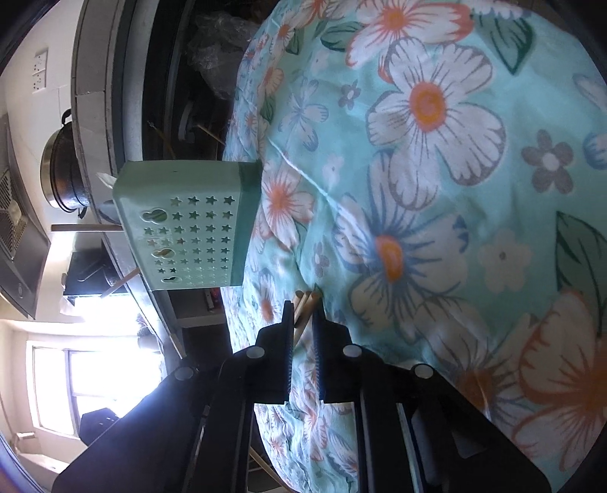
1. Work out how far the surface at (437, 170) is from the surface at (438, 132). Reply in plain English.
Around 1.4 centimeters.
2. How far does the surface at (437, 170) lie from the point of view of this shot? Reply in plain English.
Roughly 6.4 centimeters.
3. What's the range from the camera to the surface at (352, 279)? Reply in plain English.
Roughly 10.4 centimeters.
